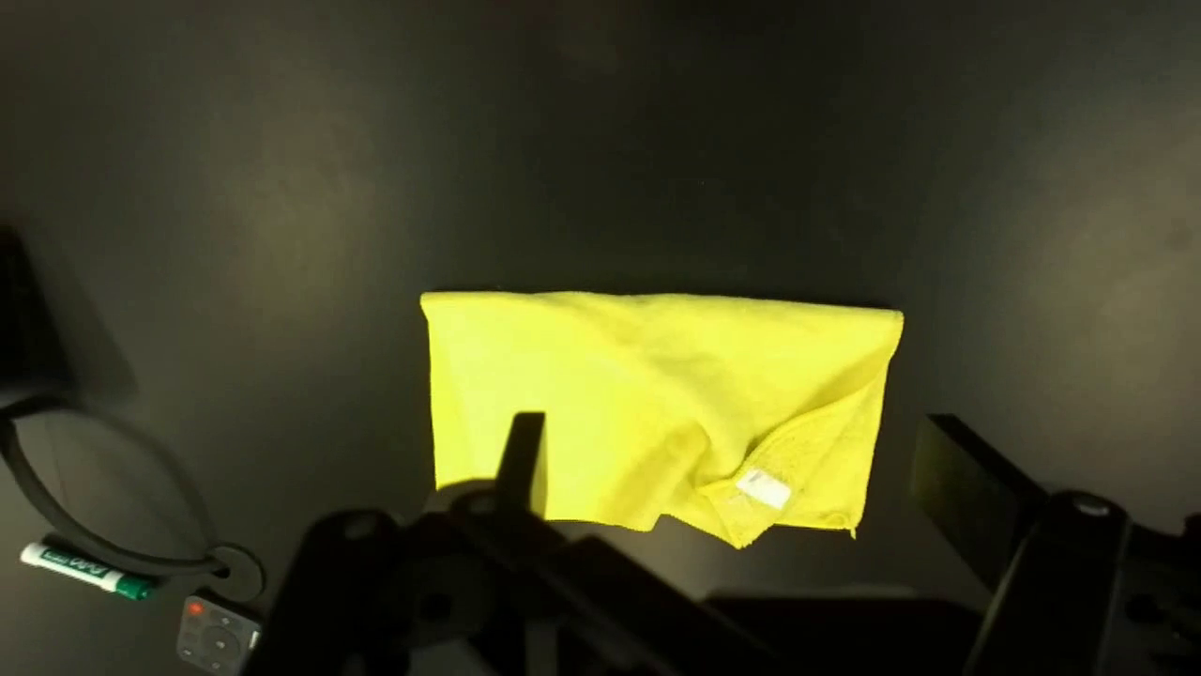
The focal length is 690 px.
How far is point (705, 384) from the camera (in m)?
0.458
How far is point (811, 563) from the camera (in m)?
0.509
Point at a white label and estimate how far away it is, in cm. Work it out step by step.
Position in the image: (766, 490)
Endpoints: (741, 476), (788, 501)
Apparent size = √((788 - 741)² + (501 - 476)²) = 53 px
Physical size ≈ 3.7 cm
Depth = focal length × physical size / apparent size = 690 × 3.7 / 53 = 48.2 cm
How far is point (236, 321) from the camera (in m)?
0.533
